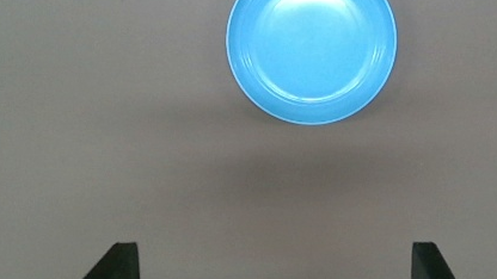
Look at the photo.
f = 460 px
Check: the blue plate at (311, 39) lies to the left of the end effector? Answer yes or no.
no
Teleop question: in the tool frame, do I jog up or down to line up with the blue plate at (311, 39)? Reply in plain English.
For pointing at the blue plate at (311, 39), the required vertical shift in the gripper frame is up.
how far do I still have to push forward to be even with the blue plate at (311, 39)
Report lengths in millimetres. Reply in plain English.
Measured along the approach axis, the fingertips are short of the blue plate at (311, 39) by 399 mm.
